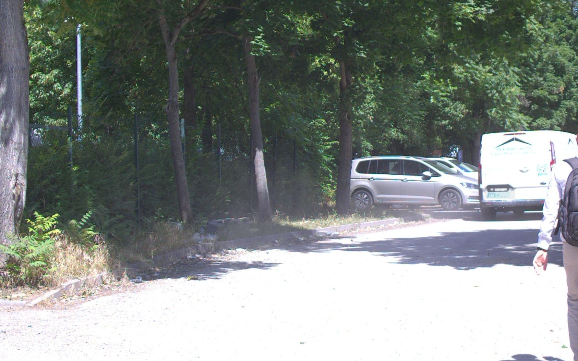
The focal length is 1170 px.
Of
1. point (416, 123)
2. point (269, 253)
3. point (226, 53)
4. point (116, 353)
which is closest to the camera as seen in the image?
point (116, 353)

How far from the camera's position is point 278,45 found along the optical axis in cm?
2210

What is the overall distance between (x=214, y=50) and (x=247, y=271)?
10.8 m

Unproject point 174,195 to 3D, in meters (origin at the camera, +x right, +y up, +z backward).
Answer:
(-1.98, -0.26, -20.32)

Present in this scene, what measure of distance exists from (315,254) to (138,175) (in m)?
2.96

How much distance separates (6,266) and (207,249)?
18.8 ft

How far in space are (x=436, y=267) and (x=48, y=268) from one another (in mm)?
5404

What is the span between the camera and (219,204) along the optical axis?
898 inches

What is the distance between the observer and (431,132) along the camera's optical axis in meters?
42.8

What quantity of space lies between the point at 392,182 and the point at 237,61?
34.1 ft

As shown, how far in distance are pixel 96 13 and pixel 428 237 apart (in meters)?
8.97

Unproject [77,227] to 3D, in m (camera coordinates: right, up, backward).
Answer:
(-2.48, -0.55, -13.83)

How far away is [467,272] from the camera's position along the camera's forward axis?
49.4ft

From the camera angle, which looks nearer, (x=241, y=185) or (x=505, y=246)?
(x=505, y=246)

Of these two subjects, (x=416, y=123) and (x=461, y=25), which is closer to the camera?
(x=461, y=25)

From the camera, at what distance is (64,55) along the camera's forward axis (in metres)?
27.4

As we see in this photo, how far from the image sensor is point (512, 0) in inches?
1007

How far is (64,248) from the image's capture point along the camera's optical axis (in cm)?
1307

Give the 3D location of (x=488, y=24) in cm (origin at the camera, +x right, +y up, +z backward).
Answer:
(447, 348, -2637)

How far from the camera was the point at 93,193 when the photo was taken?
52.2 ft

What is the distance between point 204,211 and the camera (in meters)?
22.4

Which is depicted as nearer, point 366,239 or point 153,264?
point 153,264

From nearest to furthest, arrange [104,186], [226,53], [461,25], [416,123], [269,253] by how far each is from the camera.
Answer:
1. [104,186]
2. [269,253]
3. [226,53]
4. [461,25]
5. [416,123]
